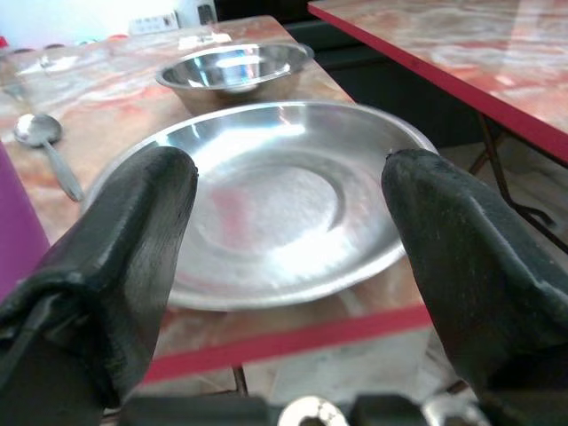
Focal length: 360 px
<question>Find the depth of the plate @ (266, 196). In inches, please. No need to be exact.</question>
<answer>Estimated at 9 inches.</answer>
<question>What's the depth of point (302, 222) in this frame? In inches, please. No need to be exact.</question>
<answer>8 inches.</answer>
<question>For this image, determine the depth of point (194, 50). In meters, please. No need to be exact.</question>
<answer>About 0.63 meters from the camera.</answer>
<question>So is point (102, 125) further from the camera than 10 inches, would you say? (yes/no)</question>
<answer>yes</answer>
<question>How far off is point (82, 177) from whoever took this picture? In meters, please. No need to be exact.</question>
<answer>Somewhere near 0.28 meters.</answer>
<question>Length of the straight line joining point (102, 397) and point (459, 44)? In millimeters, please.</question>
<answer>Around 500 millimeters.</answer>
